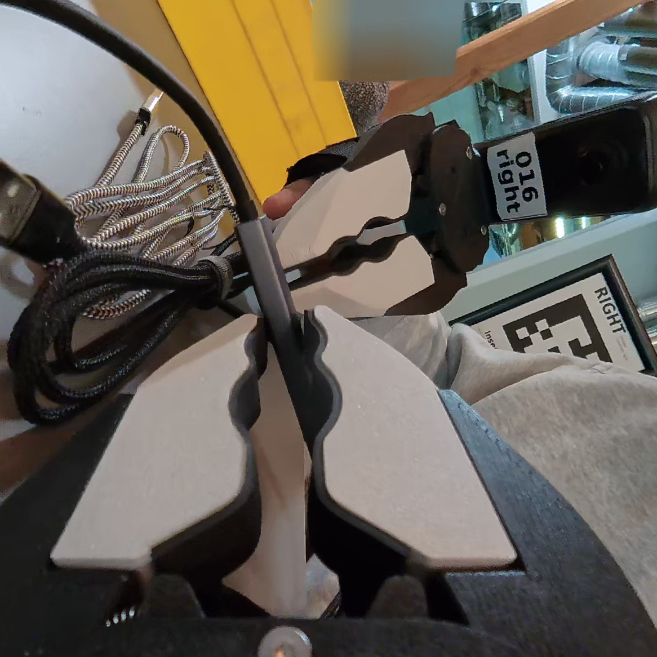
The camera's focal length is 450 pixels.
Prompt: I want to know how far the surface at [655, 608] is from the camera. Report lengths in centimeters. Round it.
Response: 26

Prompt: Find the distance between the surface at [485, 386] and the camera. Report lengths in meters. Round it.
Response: 0.43

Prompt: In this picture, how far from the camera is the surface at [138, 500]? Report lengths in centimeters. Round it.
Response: 7

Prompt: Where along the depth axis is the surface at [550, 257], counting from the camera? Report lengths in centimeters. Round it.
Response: 307

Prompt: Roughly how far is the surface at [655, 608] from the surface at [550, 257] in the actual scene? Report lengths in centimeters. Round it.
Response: 312

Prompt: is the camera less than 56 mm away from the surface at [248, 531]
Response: nope

